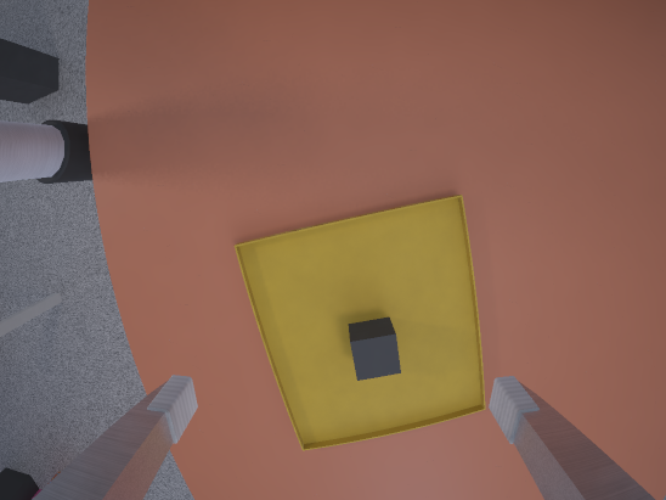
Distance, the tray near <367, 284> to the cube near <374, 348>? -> 8.1 centimetres.
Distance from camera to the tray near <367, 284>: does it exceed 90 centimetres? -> No.
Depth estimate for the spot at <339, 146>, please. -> 41.8 centimetres.
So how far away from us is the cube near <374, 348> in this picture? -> 40.8 centimetres.
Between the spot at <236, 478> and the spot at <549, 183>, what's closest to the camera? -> The spot at <549, 183>.
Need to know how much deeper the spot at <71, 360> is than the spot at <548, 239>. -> 105.5 centimetres.
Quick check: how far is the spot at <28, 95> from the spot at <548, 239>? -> 190.6 centimetres.
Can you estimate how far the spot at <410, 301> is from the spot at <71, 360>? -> 183.3 centimetres.
